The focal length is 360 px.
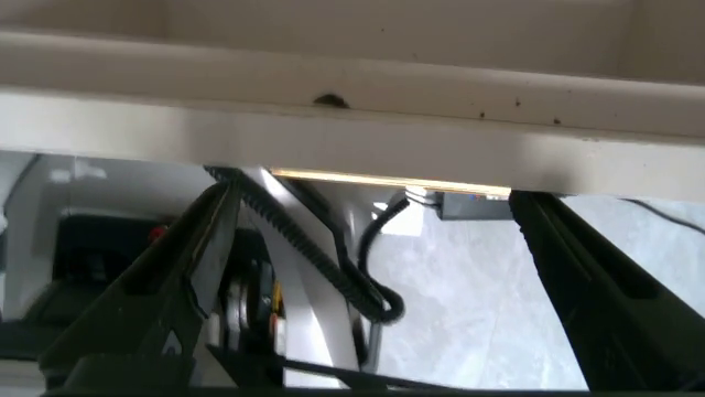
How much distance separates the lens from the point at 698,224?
734 mm

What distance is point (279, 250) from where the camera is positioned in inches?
18.31

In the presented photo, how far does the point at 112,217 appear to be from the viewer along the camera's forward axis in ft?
1.456

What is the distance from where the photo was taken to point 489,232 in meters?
0.737

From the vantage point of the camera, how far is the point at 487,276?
77.9cm

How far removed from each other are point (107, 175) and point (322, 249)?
0.275 metres

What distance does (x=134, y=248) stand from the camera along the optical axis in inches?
17.80

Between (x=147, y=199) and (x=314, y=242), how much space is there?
211 mm

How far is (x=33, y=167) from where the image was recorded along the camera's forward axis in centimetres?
42.2

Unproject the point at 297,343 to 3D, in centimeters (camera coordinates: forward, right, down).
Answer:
(50.4, -7.2, 20.6)

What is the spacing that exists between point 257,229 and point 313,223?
0.236 ft

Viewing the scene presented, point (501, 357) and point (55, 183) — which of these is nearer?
point (55, 183)

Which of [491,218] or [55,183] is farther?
[491,218]

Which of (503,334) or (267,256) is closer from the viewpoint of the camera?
(267,256)

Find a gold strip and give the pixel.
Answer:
(387, 182)

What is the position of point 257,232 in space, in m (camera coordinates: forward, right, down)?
(0.460, -0.118, 0.045)

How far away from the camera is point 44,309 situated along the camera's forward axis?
329 mm

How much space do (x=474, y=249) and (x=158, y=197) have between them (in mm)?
597
